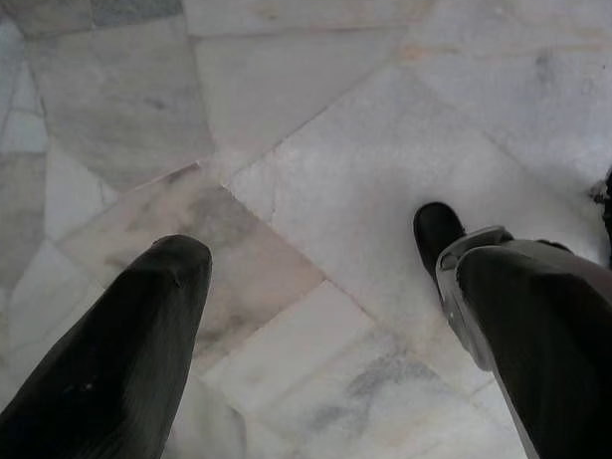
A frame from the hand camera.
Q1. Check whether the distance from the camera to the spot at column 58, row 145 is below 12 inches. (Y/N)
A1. N

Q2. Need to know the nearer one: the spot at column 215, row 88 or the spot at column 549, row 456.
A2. The spot at column 549, row 456.

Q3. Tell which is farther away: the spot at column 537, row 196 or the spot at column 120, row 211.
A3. The spot at column 120, row 211 is farther.

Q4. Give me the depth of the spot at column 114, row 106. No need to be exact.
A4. Maybe 27 inches.

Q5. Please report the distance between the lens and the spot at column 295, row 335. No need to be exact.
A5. 27 inches or so.

